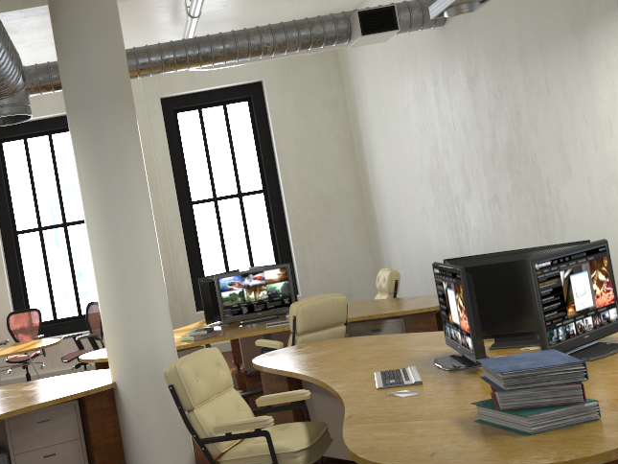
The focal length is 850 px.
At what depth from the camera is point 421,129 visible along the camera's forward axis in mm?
10505

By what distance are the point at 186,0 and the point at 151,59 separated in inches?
57.9

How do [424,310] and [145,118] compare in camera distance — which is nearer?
[424,310]

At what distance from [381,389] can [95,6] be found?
3.45 meters

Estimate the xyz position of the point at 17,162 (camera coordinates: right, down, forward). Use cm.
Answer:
(-654, -160, 1848)

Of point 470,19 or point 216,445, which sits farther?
point 470,19

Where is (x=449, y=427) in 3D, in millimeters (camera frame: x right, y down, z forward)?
(548, 783, 3600)

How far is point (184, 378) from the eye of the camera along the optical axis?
4.63m

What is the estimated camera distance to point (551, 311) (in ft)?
15.1

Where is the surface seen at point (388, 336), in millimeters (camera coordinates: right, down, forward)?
(563, 767, 6521)

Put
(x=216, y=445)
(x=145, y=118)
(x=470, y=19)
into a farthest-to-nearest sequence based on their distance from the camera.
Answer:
(x=145, y=118) → (x=470, y=19) → (x=216, y=445)

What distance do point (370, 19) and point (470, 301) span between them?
191 inches

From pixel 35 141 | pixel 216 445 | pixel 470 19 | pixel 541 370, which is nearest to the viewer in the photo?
pixel 541 370

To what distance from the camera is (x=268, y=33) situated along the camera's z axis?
29.1 ft

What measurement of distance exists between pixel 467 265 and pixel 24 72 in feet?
16.7

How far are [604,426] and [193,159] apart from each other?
1779 cm

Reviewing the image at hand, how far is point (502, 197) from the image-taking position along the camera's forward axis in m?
8.76

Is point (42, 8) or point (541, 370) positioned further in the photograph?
point (42, 8)

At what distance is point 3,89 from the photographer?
291 inches

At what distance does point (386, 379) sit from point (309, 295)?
8.32 m

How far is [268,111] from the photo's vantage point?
13.1 meters

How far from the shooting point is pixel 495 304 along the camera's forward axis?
537 cm

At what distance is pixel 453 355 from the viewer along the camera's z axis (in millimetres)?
5182
